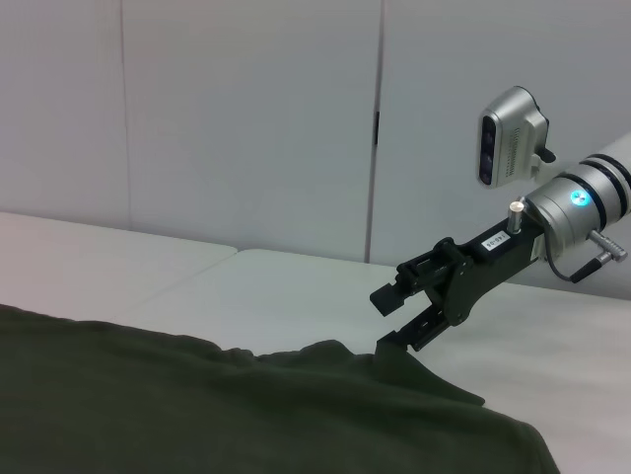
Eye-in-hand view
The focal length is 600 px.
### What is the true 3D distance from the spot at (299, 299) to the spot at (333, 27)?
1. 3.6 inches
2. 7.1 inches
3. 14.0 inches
3.

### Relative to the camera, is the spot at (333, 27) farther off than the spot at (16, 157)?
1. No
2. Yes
1.

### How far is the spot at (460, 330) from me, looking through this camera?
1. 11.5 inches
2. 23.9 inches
2.

